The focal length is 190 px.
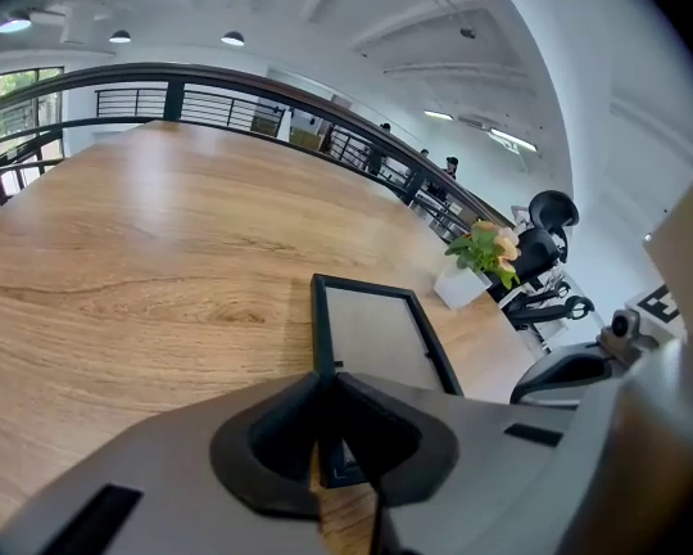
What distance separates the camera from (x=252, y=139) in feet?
1.710

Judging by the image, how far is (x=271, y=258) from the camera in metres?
0.182

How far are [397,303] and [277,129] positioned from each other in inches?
232.60

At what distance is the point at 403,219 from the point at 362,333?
1.662 feet

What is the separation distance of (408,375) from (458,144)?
618.3 centimetres

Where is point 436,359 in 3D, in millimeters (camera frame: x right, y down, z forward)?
(77, 67, 150)

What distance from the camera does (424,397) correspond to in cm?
7.3

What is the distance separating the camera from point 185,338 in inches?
3.69

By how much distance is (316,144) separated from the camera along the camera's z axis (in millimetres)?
4893

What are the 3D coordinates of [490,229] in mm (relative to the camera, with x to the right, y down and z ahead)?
(216, -71, 255)

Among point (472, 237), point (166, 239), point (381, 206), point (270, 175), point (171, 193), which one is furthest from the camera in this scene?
point (381, 206)

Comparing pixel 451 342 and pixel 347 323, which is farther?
pixel 451 342

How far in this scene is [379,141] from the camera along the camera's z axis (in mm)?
830

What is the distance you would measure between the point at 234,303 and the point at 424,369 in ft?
0.514

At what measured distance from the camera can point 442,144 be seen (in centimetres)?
449.3

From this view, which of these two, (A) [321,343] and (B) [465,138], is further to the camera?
(B) [465,138]

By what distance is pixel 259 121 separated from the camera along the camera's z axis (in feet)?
13.207

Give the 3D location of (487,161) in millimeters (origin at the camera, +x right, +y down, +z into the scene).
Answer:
(3566, -2873, 3953)

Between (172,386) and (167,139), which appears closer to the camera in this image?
(172,386)

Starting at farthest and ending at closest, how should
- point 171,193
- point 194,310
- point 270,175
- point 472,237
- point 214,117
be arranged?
point 214,117 > point 270,175 > point 472,237 > point 171,193 > point 194,310

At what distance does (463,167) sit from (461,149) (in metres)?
0.482

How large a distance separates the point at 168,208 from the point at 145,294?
0.122 metres

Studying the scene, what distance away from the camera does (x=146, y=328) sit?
8.2 cm
